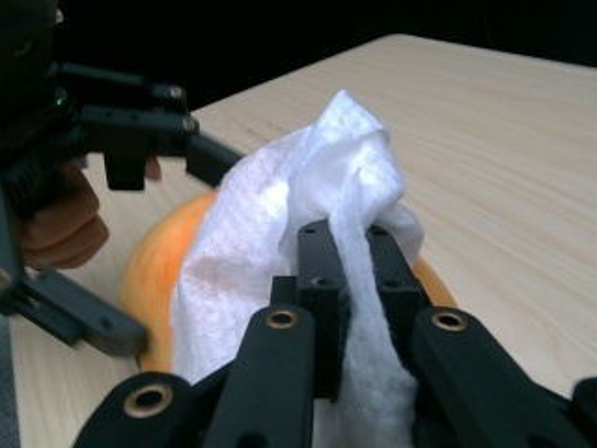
Do you think the spot at (575, 329) or the spot at (334, 196) is closer to the camera? Use a full sentence. In this photo, of the spot at (575, 329) and the spot at (334, 196), the one closer to the camera is the spot at (334, 196).
Along the viewing direction, how far away is the spot at (487, 114)? Use a full sentence. The distance between the camera and the spot at (487, 114) comes out to 0.399 metres.
Give me the direct distance from the spot at (487, 114) to the spot at (512, 131). Use a full sentence. The spot at (512, 131) lies at a distance from the spot at (487, 114) of about 0.038 metres.
Determine whether the spot at (146, 120) is positioned at a distance of less than 0.3 metres from the camera. yes
How far away does the spot at (512, 131) sit from the point where this was shot? Use a full sentence. The distance between the lens and the spot at (512, 131) is 0.370 metres.
the depth at the spot at (525, 60)? Use a full sentence. The z-distance from the camera to the spot at (525, 60) is 0.489 metres.
how far is it the spot at (575, 329) to the spot at (334, 196)
Use a full sentence. The distance of the spot at (575, 329) from the spot at (334, 196) is about 0.186 metres.
